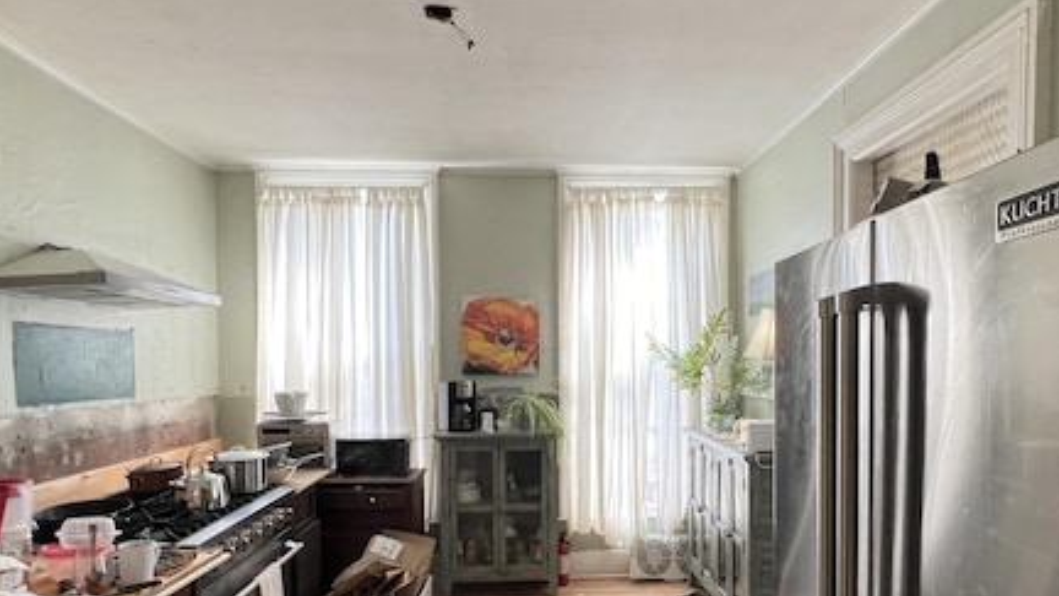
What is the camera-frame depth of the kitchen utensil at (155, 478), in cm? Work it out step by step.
Edges: (127, 481), (185, 466)
True size across the view ≈ 26.8 cm
Size in pixels = sqrt((185 - 127)^2 + (481 - 466)^2) = 60 px
Focal length ≈ 660 px
Distance = focal length * true size / size in pixels = 660 * 26.8 / 60 = 294.8 cm
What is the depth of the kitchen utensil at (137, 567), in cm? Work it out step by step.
Edges: (137, 539), (137, 587)
True size across the view ≈ 13.9 cm
Size in pixels = 587 - 539 = 48 px
Distance = focal length * true size / size in pixels = 660 * 13.9 / 48 = 191.1 cm
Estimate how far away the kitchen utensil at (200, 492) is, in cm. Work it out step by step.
Edges: (177, 493), (229, 493)
True size across the view ≈ 21.3 cm
Size in pixels = 229 - 177 = 52 px
Distance = focal length * true size / size in pixels = 660 * 21.3 / 52 = 270.3 cm
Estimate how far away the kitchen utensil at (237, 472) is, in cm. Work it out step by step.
Edges: (213, 469), (267, 469)
True size across the view ≈ 24.7 cm
Size in pixels = 267 - 213 = 54 px
Distance = focal length * true size / size in pixels = 660 * 24.7 / 54 = 301.9 cm
